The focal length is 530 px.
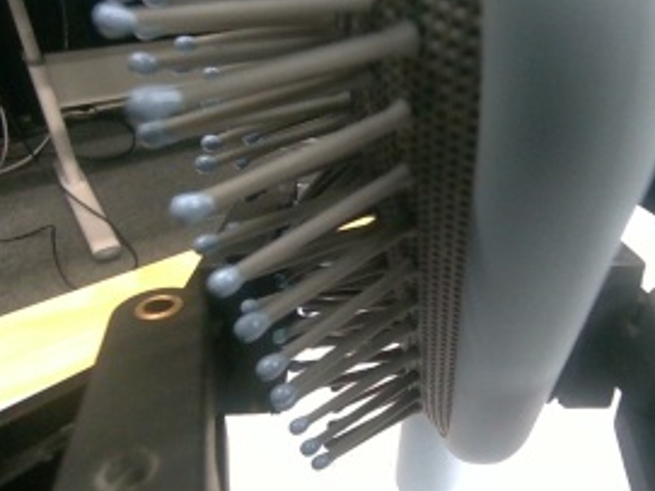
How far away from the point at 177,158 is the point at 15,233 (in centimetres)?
52.4

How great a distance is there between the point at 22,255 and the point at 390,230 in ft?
4.938

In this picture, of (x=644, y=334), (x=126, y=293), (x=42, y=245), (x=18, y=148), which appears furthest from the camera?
(x=18, y=148)

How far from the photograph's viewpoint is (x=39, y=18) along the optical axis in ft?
4.437

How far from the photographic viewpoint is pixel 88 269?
4.406 feet

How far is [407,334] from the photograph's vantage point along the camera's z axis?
8.3 cm

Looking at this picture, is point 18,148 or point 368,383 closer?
point 368,383

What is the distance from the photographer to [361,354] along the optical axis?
8.4 centimetres

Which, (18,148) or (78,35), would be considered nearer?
(78,35)

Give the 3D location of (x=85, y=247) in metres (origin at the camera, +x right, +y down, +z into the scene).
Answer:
(-0.618, 0.007, 1.398)

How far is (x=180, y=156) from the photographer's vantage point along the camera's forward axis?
5.779 feet

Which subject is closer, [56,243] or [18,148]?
[56,243]

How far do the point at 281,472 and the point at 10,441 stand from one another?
263mm

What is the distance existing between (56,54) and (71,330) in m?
1.223

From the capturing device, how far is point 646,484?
0.229ft

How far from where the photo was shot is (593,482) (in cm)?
31.4

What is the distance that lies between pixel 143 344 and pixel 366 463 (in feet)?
0.900

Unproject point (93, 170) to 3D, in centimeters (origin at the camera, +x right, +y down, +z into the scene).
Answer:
(-71.4, -22.9, 166.8)

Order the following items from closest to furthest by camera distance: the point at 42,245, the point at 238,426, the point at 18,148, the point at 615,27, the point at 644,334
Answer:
the point at 615,27 → the point at 644,334 → the point at 238,426 → the point at 42,245 → the point at 18,148

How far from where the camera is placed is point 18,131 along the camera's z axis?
65.07 inches

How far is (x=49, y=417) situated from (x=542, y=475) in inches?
12.71

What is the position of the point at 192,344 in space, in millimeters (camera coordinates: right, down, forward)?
(-18, 13, 72)

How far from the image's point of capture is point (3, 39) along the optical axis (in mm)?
1339
